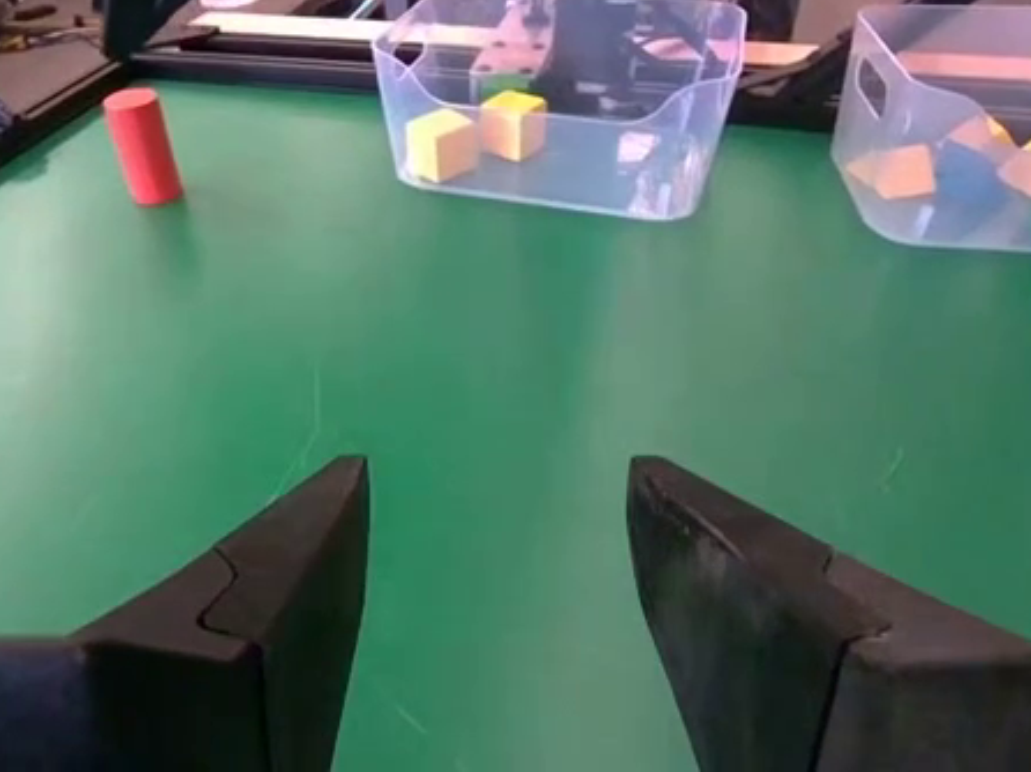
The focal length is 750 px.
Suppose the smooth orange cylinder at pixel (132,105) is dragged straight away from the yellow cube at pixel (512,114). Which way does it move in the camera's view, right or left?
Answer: left
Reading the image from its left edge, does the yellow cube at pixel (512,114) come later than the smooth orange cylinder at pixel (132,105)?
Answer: yes
